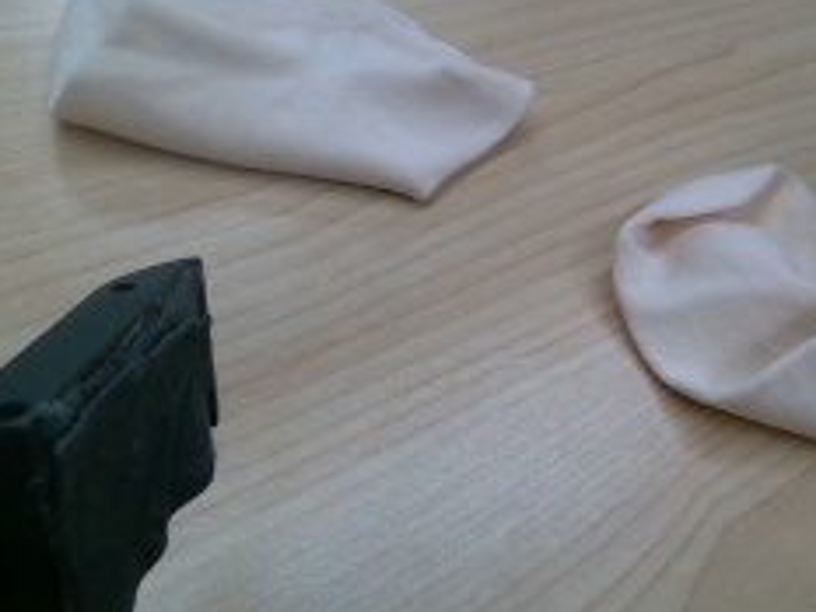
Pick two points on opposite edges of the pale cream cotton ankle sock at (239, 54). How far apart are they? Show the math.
Real size ≈ 12.1 cm
Endpoints: (70, 4), (506, 135)
Size in pixels = √((506 − 70)² + (135 − 4)²) = 455 px
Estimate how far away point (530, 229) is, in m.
0.184
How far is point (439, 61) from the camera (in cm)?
19.9
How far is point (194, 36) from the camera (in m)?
0.176
